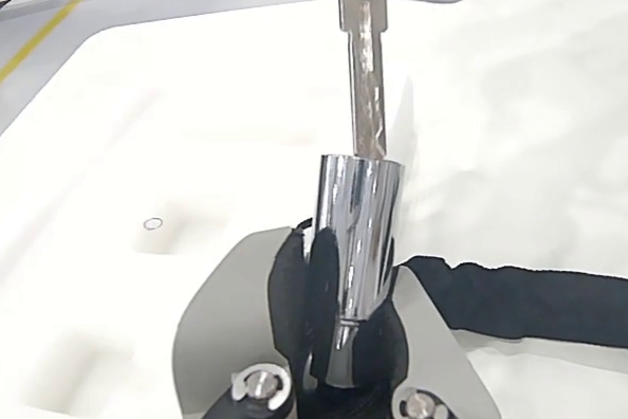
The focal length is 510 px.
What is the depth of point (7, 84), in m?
2.15
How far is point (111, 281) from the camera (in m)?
0.26
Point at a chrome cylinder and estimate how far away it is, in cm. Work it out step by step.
Position in the image: (357, 189)
Endpoints: (341, 386), (361, 156)
Apparent span = √((361 − 341)² + (386 − 156)²) = 231 px
Real span ≈ 4.9 cm
Distance = focal length × real span / apparent span = 510 × 4.9 / 231 = 10.8 cm
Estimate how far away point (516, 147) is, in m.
0.33
